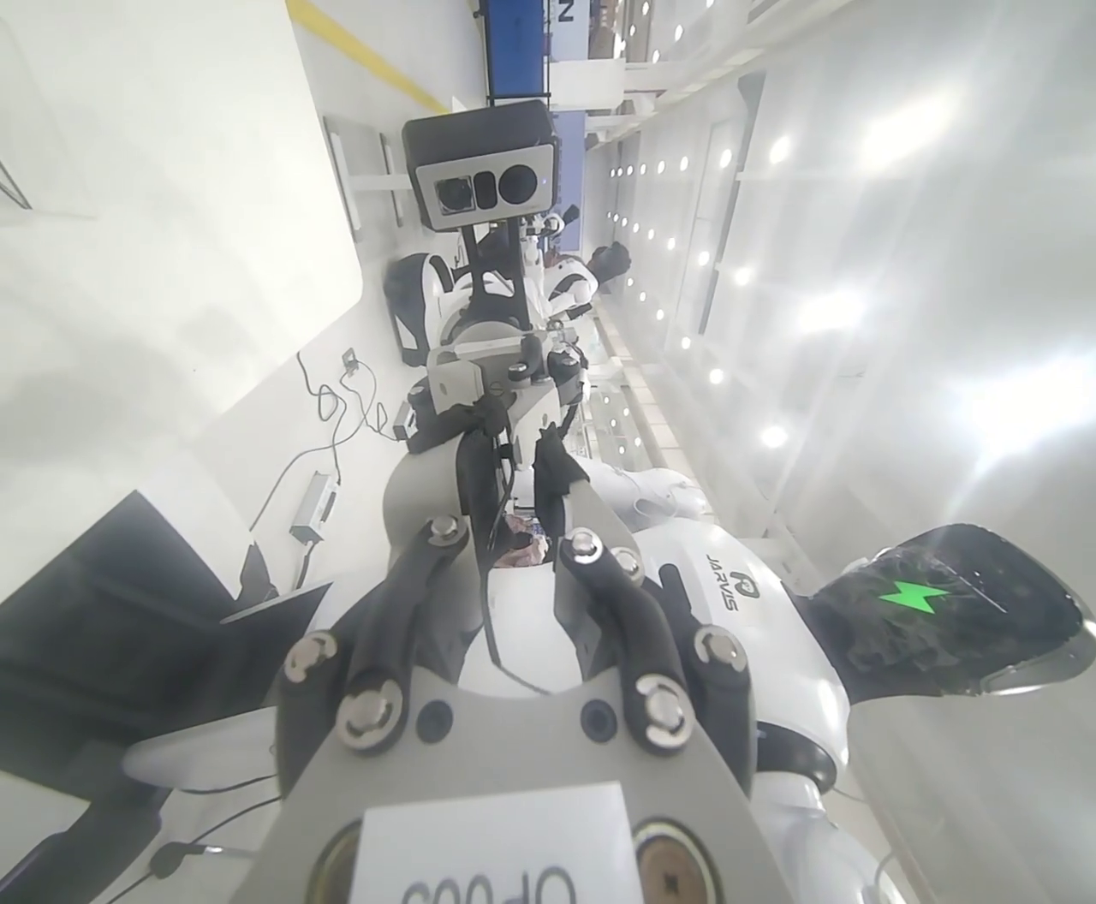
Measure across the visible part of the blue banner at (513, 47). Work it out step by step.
True size ~ 72.8 cm
Opposite edges: (486, 49), (545, 46)
Apparent size = sqrt((545 - 486)**2 + (49 - 46)**2) = 59 px
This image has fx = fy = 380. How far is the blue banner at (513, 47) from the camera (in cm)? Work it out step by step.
Distance from the camera = focal length * true size / apparent size = 380 * 72.8 / 59 = 468.9 cm
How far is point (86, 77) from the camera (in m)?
0.277
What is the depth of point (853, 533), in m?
4.041
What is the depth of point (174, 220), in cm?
34.3
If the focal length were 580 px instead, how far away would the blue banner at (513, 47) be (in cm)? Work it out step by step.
Distance from the camera = focal length * true size / apparent size = 580 * 72.8 / 59 = 715.7 cm
